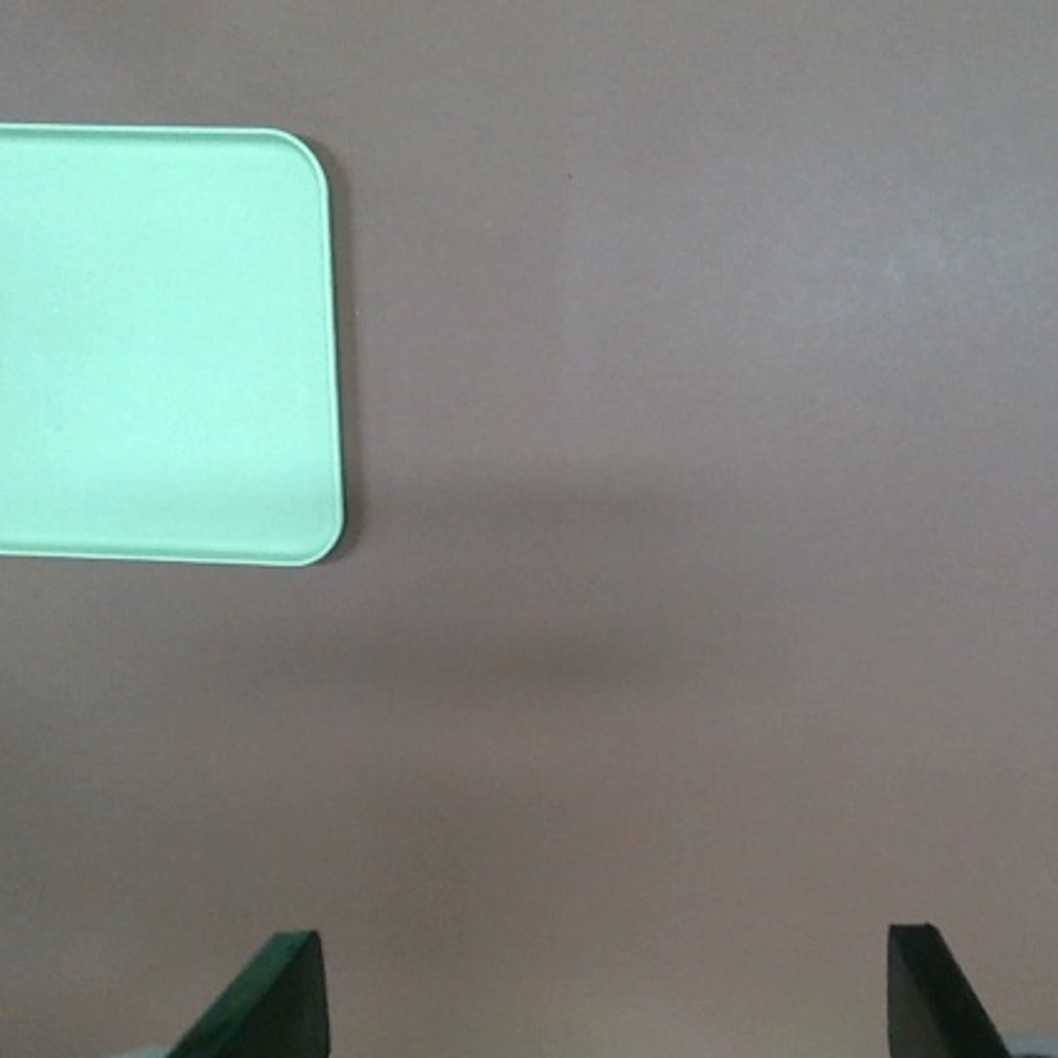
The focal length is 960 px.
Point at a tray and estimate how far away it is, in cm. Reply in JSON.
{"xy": [107, 302], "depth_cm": 59.8}
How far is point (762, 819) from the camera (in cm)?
65.9
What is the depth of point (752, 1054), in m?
0.703
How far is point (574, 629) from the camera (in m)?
0.634
